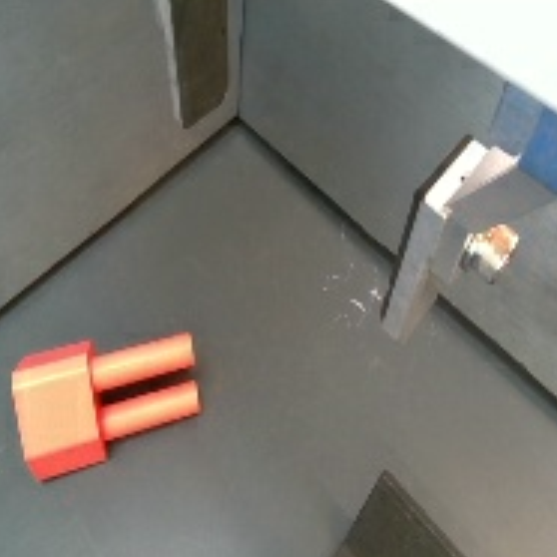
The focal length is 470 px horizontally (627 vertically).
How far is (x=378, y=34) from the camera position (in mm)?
364

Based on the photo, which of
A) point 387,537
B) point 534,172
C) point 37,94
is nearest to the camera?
point 534,172

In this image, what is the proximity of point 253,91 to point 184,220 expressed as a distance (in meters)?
0.113

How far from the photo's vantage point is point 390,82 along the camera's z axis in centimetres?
35.9

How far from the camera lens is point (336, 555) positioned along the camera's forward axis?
0.844 ft

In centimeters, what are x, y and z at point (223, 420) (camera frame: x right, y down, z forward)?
(-3.6, 6.8, 29.9)

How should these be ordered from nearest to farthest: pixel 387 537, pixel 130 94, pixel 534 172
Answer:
pixel 534 172
pixel 387 537
pixel 130 94

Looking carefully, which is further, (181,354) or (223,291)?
(223,291)

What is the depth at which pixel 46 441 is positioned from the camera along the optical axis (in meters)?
0.255

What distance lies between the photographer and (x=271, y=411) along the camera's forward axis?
303 millimetres

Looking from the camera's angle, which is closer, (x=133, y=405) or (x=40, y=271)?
(x=133, y=405)

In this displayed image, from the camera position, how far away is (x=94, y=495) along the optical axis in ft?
0.897

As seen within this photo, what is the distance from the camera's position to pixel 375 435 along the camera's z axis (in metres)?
0.298

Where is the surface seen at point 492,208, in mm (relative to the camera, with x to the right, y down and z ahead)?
(46, -11, 103)

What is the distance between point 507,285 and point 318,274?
5.07 inches

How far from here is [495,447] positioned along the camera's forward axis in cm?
29.6

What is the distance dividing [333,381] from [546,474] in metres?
0.135

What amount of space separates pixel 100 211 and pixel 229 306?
0.119 metres

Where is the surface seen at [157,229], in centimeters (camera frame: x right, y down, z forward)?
(-9.7, -3.0, 37.2)

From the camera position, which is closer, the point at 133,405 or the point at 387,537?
the point at 387,537

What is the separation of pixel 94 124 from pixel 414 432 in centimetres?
28.6

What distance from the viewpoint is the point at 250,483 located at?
0.280 m

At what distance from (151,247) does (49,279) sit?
0.078 meters
